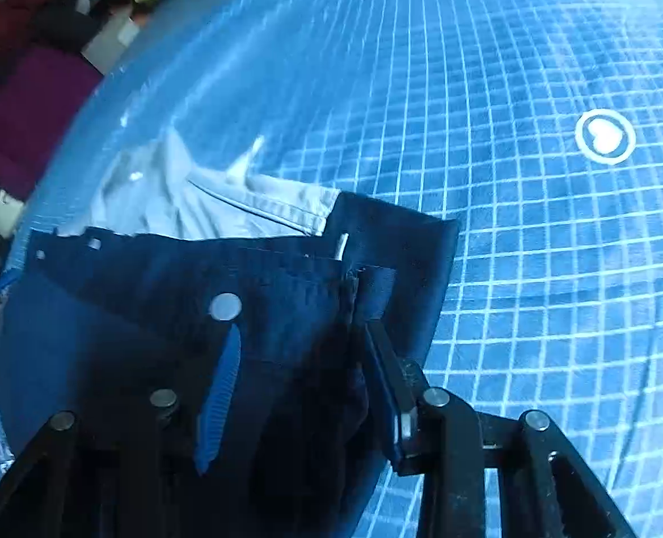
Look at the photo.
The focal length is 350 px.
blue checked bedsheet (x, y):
[556, 240]
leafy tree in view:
No
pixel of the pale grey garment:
[211, 205]
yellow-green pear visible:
No
